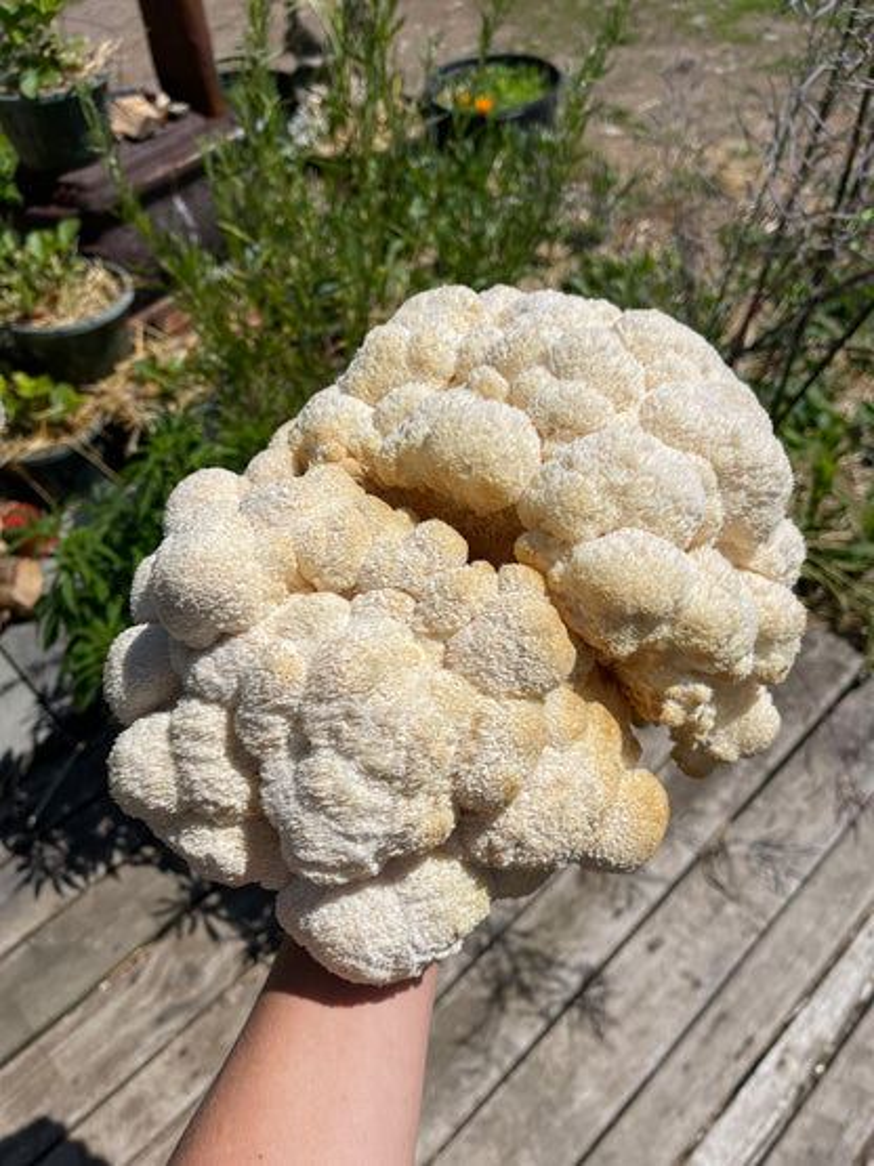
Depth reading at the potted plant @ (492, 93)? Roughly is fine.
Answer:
3.1 meters
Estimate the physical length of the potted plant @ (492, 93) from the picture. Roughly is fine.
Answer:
0.3 meters
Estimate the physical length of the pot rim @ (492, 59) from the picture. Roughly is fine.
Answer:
0.4 meters
